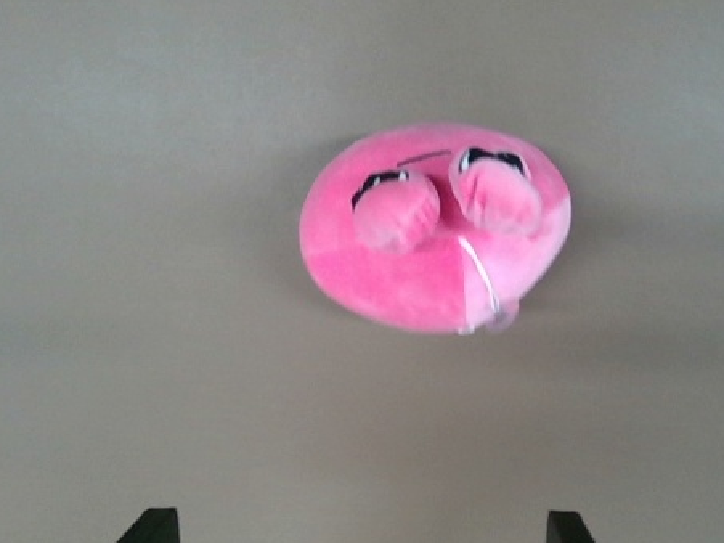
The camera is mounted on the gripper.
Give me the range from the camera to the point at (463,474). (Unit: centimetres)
About 56.2 centimetres.

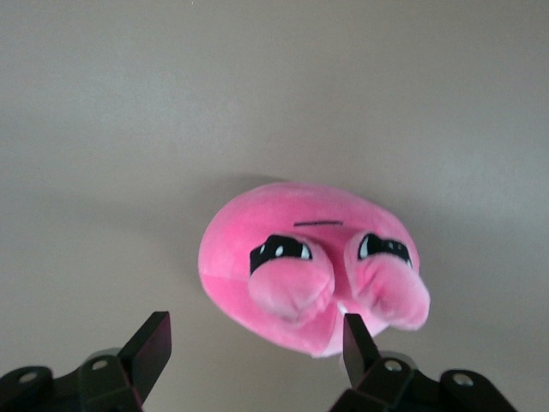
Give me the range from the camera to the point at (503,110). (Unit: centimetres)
About 34.7 centimetres.

